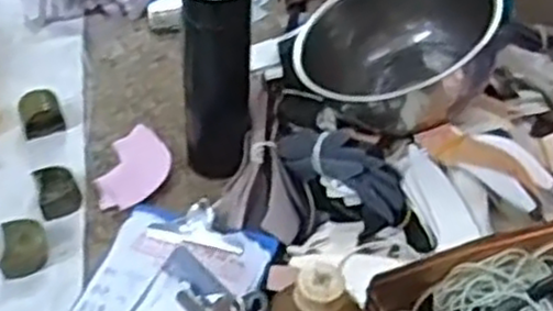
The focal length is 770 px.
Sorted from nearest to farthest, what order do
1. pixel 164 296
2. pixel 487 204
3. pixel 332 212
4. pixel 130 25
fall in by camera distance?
pixel 164 296, pixel 487 204, pixel 332 212, pixel 130 25

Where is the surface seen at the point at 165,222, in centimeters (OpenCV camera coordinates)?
(-10.4, 6.2, 71.7)

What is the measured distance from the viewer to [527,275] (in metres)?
0.576

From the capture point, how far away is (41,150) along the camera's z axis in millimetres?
800

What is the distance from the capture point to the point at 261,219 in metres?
0.709

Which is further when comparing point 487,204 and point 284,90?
point 284,90

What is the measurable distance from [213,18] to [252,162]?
6.33 inches

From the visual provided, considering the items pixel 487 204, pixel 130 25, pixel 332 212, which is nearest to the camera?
pixel 487 204

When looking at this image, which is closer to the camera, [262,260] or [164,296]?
[164,296]

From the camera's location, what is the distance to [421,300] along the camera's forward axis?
0.578m

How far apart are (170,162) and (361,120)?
0.204 meters

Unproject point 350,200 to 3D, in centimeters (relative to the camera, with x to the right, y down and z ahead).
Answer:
(6.9, 4.2, 73.3)

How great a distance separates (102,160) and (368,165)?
0.281m

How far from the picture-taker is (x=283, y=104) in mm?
777

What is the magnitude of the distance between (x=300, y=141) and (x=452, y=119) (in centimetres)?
14.3

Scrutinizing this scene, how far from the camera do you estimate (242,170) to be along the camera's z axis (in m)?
0.751

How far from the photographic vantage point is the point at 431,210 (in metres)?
0.645

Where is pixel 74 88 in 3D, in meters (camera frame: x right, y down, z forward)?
(-0.229, -0.076, 0.857)

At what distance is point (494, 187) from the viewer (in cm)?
65.2

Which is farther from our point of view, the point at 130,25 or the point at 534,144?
the point at 130,25

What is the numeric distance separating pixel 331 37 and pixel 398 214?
0.633 ft

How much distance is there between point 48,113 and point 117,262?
207 millimetres

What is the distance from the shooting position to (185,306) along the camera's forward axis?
532 mm
